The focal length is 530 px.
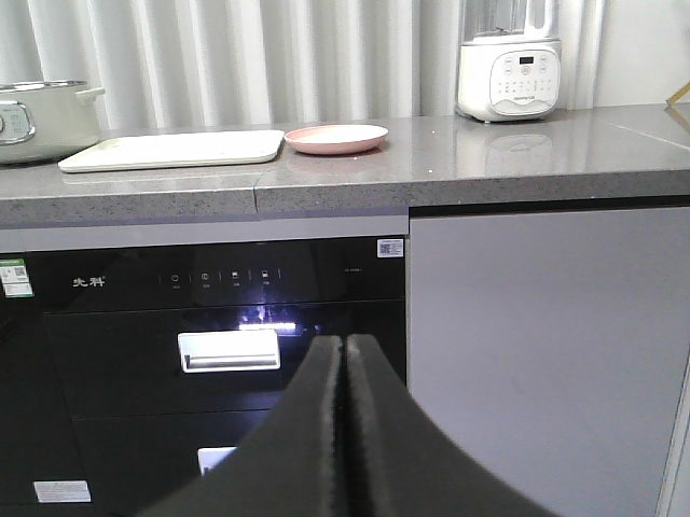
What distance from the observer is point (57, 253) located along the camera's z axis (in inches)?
32.27

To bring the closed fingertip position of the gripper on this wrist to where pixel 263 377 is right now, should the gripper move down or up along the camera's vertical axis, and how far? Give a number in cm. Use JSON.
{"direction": "down", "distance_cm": 18.0}

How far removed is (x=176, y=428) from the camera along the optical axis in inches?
37.21

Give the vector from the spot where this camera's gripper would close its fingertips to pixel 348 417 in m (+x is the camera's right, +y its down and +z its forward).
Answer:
(0.000, -0.010, -0.058)

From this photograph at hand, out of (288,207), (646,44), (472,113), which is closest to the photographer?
(288,207)

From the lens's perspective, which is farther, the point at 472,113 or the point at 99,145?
the point at 472,113

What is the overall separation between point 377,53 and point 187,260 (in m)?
0.788

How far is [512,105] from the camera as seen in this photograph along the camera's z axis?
113.6 cm

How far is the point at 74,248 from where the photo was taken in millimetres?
815

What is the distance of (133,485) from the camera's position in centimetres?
98.8

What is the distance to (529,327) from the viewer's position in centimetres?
85.5

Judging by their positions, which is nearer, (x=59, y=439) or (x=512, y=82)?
(x=59, y=439)

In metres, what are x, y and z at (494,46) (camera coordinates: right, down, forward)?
(0.305, -0.402, 1.111)

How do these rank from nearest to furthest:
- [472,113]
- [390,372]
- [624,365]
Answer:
[390,372] → [624,365] → [472,113]

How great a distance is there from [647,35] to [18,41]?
1.527 meters

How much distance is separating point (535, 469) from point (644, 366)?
10.37 inches

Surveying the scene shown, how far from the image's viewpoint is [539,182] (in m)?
0.759

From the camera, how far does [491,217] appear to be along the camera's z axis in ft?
2.562

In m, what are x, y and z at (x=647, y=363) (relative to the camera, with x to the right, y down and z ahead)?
(0.492, 0.199, 0.885)

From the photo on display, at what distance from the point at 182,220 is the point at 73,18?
84.3cm

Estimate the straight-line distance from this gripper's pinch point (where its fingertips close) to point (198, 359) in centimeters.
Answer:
64.1

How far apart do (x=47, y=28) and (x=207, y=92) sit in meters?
0.402

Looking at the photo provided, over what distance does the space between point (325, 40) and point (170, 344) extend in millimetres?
901

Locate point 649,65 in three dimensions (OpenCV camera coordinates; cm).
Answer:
(73.9, -43.2, 131.9)

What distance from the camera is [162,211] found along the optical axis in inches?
30.28

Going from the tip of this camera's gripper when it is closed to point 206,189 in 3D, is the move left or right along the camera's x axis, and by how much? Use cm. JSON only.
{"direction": "left", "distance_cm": 19.9}

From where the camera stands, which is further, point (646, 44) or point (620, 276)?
point (646, 44)
